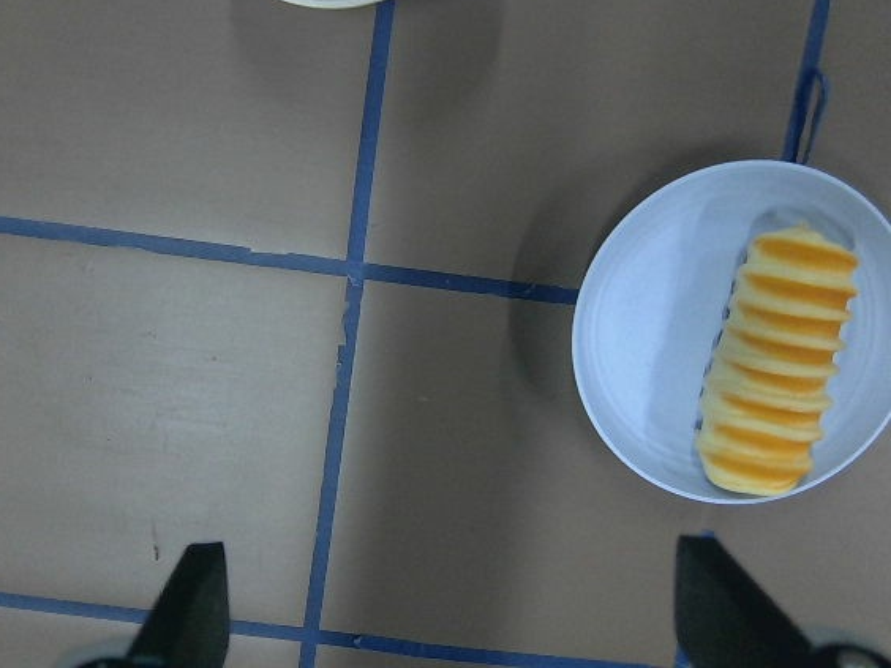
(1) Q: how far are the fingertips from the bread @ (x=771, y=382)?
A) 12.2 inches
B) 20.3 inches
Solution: A)
